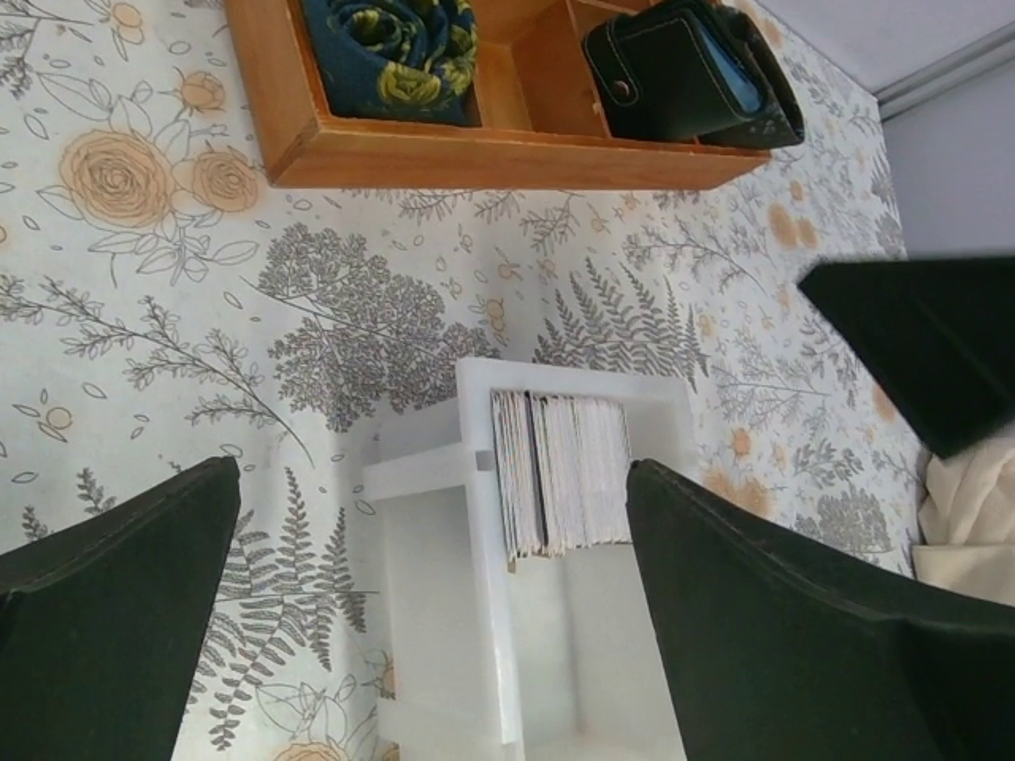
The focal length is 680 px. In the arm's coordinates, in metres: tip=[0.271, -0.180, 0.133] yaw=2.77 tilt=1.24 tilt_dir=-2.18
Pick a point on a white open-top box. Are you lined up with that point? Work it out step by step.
White open-top box: pixel (568, 661)
Going straight down, the gripper lands at: (241, 521)
Offset right in the image ≈ 0.165 m
Offset up in the image ≈ -0.057 m
Image right, in the arm's axes = (cos(yaw), sin(yaw)) = (cos(2.77), sin(2.77)) = (-0.932, 0.363)
Image up, in the arm's axes = (-sin(yaw), cos(yaw)) = (-0.363, -0.932)
Move = offset right × image right + offset up × image up = 0.165 × (-0.932, 0.363) + (-0.057) × (-0.363, -0.932) = (-0.133, 0.113) m
Goal = tip + move = (0.271, -0.180) + (-0.133, 0.113) = (0.138, -0.067) m
Length of the move = √((-0.133)² + 0.113²) = 0.175 m
Lined up (within 0.02 m)? 0.175 ≥ 0.02, so no
